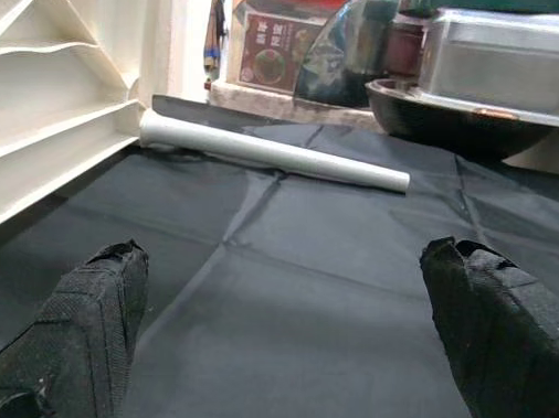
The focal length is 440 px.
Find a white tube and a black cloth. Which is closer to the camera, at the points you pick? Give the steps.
White tube: pixel (164, 130), depth ≈ 58.9 cm
Black cloth: pixel (292, 362), depth ≈ 26.2 cm
Comparison: 26.2 < 58.9
Closer to the camera: black cloth
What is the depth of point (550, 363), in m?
0.065
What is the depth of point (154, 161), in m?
0.559
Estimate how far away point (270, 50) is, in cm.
117.1
